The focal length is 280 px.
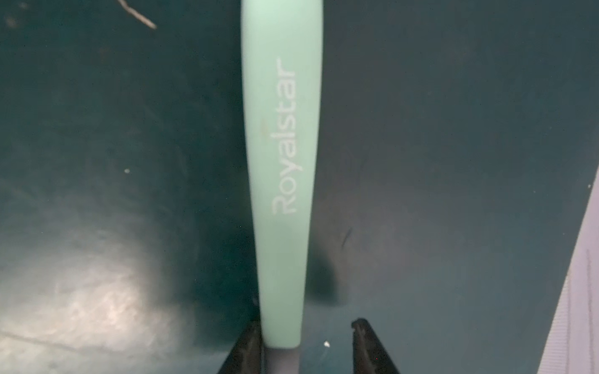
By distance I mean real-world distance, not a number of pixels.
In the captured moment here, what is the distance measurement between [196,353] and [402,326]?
0.080m

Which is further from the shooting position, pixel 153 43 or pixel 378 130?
pixel 378 130

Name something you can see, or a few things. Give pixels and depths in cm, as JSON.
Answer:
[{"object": "mint handle", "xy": [282, 127], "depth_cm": 6.5}]

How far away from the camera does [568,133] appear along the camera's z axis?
112mm

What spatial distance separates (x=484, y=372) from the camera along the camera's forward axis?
147 millimetres

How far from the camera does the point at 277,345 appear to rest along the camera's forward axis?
0.085 meters

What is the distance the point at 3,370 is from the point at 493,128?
0.165 metres

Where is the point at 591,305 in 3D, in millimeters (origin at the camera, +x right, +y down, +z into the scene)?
(168, 63, 162)

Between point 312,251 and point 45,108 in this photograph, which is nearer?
point 45,108

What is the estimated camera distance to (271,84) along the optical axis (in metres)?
0.062

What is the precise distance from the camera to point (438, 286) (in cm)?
11.8

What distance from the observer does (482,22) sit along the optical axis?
0.087 metres

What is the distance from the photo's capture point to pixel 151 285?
3.28 inches

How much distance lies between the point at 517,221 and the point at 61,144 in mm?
159

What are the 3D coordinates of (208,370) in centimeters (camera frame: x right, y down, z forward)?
(-3.1, 5.8, 9.8)

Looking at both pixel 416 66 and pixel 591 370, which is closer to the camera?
pixel 416 66

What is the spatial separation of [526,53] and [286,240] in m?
0.101

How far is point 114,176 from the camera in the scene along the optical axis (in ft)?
0.236
